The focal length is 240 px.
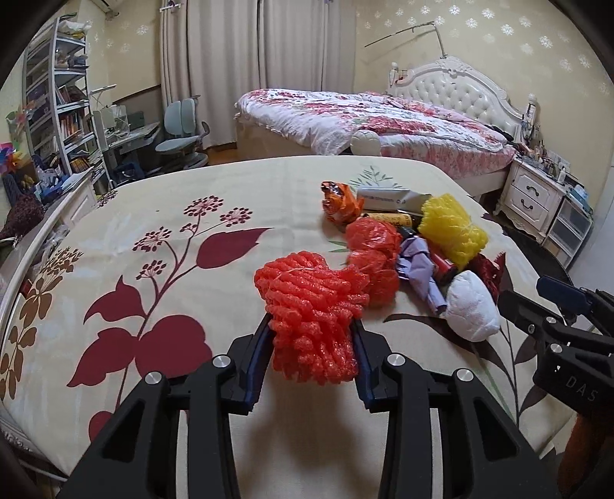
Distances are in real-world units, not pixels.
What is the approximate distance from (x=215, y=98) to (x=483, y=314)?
2.961 meters

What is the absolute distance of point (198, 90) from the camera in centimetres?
192.7

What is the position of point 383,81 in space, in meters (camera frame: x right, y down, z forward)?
(1.033, -2.424, 2.432)

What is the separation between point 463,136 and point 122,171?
241.7cm

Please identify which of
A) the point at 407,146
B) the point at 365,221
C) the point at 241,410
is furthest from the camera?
the point at 407,146

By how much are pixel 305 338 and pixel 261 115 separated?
4.540 ft

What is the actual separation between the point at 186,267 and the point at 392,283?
186 mm

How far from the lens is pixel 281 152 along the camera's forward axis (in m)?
1.053

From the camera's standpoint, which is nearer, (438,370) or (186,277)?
(438,370)

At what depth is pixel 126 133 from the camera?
60.99 inches

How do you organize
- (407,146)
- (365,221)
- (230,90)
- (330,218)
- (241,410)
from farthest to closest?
1. (230,90)
2. (407,146)
3. (330,218)
4. (365,221)
5. (241,410)

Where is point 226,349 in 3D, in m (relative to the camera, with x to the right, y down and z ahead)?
(-0.057, 0.063, 0.148)

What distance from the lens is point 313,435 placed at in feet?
0.352

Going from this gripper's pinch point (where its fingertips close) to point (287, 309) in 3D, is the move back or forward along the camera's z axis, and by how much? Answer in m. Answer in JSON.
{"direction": "back", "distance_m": 0.036}

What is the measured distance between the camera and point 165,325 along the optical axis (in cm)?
15.8

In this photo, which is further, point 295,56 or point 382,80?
point 382,80

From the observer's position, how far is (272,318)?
3.97 inches

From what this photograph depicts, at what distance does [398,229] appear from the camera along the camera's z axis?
0.750 feet

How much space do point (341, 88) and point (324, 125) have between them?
2.764 m

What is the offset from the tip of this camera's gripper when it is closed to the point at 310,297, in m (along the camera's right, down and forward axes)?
(0.001, -0.018, -0.031)

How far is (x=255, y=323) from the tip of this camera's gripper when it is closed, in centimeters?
5.3

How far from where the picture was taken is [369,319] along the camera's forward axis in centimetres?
16.7

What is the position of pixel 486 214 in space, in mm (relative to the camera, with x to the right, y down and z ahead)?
(296, -73, 305)

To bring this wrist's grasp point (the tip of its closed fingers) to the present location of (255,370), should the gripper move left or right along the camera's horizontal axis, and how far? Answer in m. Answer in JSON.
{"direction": "left", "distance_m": 0.019}

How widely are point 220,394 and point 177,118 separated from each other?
2607 millimetres

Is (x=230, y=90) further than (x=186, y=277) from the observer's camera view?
Yes

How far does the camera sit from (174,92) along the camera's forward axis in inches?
70.29
